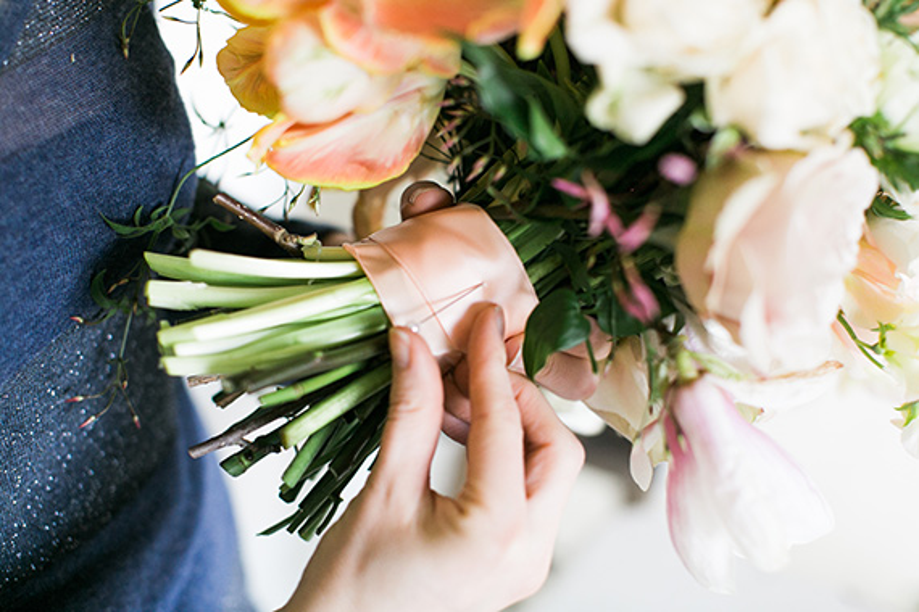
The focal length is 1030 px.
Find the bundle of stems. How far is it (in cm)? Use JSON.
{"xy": [294, 356], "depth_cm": 40.7}
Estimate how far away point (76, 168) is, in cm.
47.4
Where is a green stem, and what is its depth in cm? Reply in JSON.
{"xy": [281, 347], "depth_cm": 41.1}
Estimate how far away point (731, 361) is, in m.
0.404
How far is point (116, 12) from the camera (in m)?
0.481
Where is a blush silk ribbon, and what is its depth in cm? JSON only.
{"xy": [445, 276], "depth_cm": 41.5}
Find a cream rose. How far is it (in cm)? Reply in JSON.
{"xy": [776, 250], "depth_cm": 32.8}
